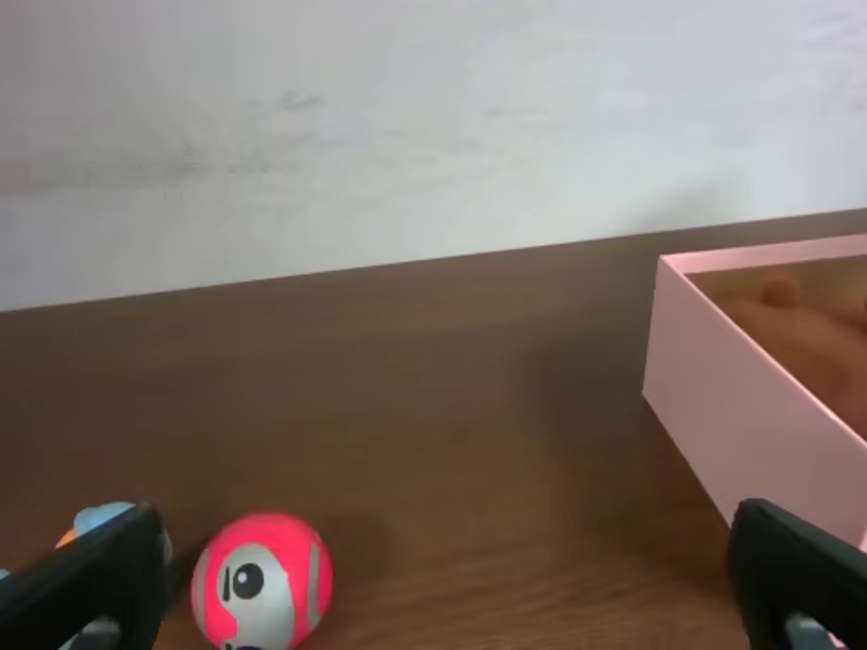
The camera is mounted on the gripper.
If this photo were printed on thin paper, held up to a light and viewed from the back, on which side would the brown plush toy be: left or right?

left

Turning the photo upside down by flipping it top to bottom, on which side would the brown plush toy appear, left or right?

right

